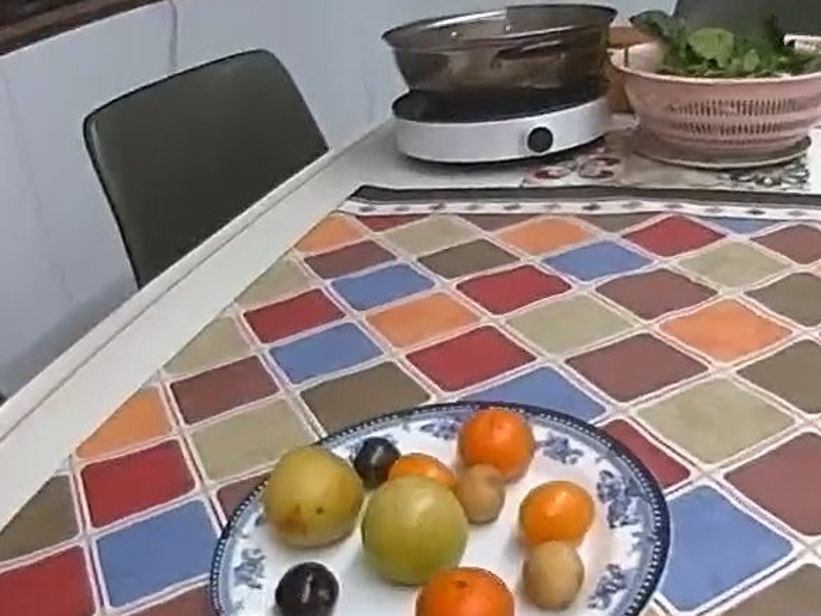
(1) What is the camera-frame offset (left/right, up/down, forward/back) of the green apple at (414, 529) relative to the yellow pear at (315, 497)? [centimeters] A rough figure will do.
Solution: right by 5 centimetres; down by 1 centimetre; back by 2 centimetres
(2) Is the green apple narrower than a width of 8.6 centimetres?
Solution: yes
